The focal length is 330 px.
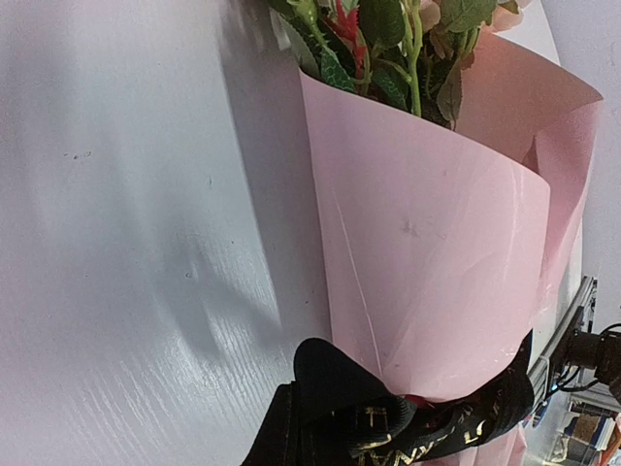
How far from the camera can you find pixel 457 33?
164mm

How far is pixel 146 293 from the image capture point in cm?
12.5

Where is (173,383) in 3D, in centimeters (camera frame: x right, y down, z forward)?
(-5.8, 7.1, 13.0)

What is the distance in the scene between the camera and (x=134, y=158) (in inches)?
4.73

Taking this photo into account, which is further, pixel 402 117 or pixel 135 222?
pixel 135 222

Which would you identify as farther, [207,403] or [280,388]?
[207,403]

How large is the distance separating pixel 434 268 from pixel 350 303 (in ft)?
0.115

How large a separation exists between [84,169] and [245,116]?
0.074 metres

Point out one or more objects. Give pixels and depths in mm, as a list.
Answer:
- paper (437, 243): 95 mm

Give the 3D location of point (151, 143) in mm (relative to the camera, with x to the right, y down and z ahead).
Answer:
(-62, -34, 123)

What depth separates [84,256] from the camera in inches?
4.37

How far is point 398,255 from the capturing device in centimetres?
10.1

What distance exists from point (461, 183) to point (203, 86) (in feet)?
0.367

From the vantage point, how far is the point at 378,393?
7.5 centimetres

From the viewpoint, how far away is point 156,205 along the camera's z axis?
126 mm

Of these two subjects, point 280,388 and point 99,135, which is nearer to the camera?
point 280,388

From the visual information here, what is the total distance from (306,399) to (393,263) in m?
0.050

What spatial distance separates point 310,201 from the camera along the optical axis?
164 millimetres
